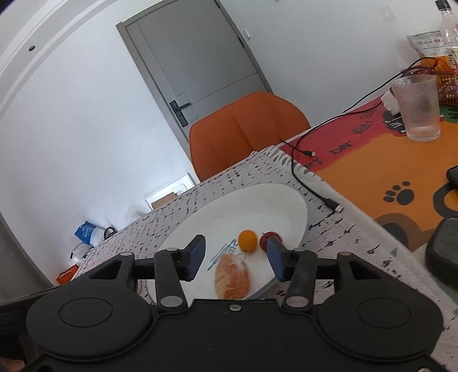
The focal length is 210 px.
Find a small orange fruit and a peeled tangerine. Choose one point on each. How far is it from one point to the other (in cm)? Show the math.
Small orange fruit: pixel (247, 238), depth ≈ 23.3 cm
Peeled tangerine: pixel (231, 278), depth ≈ 18.4 cm
Offset in the image plane ≈ 3.2 cm
Depth offset = 23.3 - 18.4 = 4.9 cm
Straight-line distance = sqrt(offset in the image plane^2 + depth offset^2) = sqrt(3.2^2 + 4.9^2) = 5.9 cm
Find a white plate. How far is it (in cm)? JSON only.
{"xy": [263, 208], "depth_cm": 27.9}
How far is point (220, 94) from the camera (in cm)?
161.0
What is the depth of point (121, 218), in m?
1.830
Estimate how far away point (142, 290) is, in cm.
27.2
